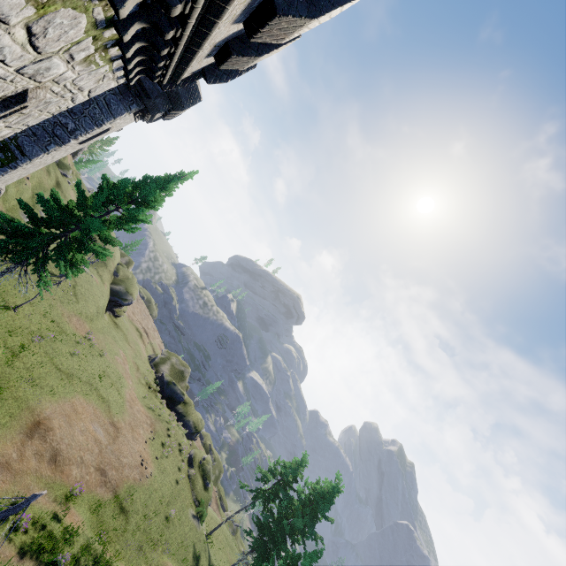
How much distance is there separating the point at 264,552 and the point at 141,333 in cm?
4525

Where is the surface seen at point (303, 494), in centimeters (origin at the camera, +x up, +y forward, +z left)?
(-1930, 2578, -189)

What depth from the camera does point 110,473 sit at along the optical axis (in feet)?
67.9

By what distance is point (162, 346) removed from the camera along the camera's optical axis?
72.2 meters

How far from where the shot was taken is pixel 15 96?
4.72m

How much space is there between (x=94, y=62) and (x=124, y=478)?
2672 cm

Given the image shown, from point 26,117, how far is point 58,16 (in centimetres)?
470

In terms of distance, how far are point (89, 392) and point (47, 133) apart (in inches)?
797

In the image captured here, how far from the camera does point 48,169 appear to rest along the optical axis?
43281mm

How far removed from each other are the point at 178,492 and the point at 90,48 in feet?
109

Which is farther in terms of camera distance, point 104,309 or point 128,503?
point 104,309

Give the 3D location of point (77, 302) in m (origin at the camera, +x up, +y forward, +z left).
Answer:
(-2.24, 31.92, 23.19)

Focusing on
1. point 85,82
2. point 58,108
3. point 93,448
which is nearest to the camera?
point 85,82

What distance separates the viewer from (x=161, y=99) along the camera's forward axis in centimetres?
1603

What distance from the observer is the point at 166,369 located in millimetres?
49688

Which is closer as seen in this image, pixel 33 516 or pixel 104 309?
pixel 33 516

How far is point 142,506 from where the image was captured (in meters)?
21.8

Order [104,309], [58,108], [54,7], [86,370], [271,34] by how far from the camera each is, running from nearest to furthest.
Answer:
1. [54,7]
2. [271,34]
3. [58,108]
4. [86,370]
5. [104,309]

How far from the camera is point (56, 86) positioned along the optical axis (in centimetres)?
532

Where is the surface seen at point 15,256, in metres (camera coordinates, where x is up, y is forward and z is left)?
(1.39, 14.59, 13.79)

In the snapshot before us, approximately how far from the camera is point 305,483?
27.6 metres

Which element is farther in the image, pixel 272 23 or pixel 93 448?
pixel 93 448

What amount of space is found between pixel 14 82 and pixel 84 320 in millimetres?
34522
